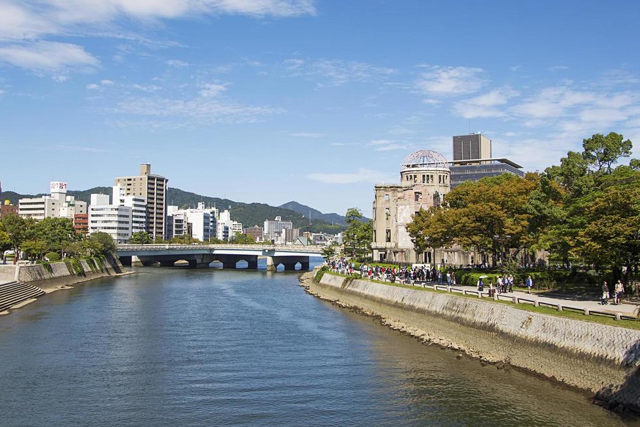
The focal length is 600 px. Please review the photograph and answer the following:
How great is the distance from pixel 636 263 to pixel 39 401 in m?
38.1

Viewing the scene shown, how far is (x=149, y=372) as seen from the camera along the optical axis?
112 feet

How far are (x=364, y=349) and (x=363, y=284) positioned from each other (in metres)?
28.9

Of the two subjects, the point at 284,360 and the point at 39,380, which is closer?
the point at 39,380

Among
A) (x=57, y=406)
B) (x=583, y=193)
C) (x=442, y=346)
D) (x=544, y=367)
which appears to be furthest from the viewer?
(x=583, y=193)

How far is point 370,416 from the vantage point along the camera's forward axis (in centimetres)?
2736

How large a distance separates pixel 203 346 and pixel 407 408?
707 inches

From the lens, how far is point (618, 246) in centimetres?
4019

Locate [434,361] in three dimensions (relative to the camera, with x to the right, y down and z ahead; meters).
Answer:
(7.17, 9.35, 38.94)

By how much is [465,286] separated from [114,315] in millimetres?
33481

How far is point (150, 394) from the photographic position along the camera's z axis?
2942 cm

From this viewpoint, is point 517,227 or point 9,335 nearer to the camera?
point 9,335

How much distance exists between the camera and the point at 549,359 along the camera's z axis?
33682 mm

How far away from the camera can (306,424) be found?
83.5ft

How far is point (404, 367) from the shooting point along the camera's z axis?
37.1m

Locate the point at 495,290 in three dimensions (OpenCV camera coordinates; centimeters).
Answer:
(1296, 569, 4572)

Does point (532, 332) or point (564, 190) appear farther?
point (564, 190)

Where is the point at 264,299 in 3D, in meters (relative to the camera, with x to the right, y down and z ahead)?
(-7.06, 10.82, 75.83)

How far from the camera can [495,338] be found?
39.4 m

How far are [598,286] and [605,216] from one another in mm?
7905

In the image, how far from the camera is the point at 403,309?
184 ft

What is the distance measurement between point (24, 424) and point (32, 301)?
50.5 meters

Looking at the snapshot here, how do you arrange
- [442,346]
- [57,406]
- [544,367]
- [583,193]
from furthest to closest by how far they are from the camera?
[583,193], [442,346], [544,367], [57,406]
